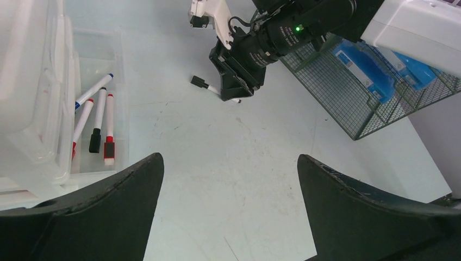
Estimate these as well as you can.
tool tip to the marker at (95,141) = 25cm
